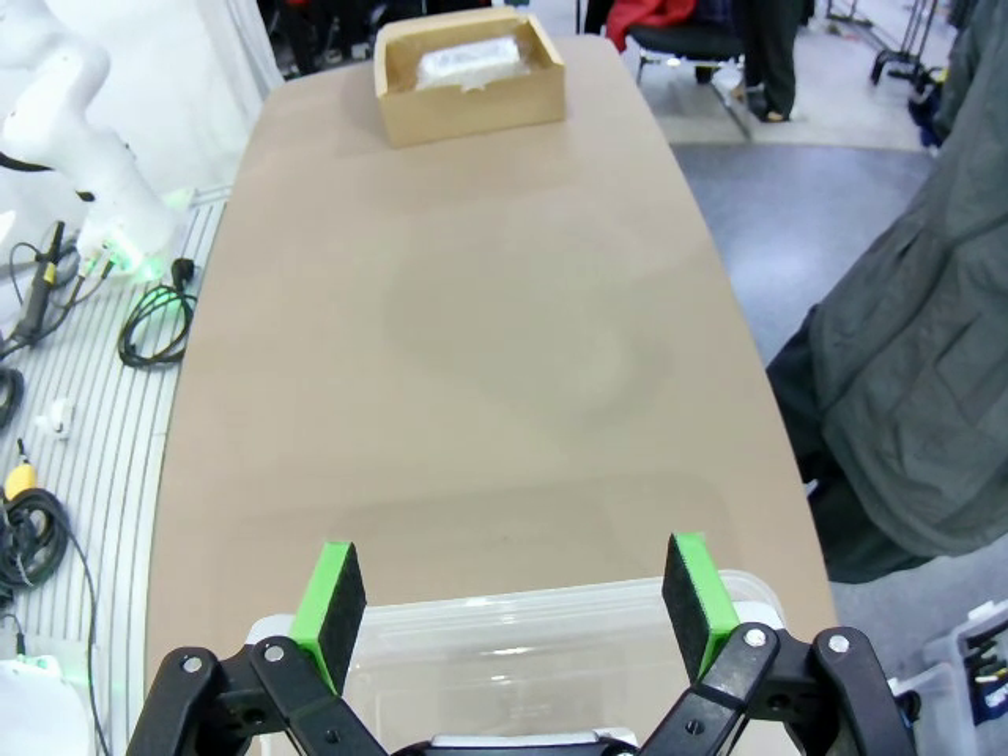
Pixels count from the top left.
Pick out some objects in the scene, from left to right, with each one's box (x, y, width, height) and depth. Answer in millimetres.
1. clear plastic container: [345, 572, 452, 184]; 397 mm
2. cardboard box: [375, 8, 190, 138]; 686 mm
3. white plastic package: [416, 36, 113, 55]; 722 mm
4. black chair: [628, 22, 123, 118]; 1820 mm

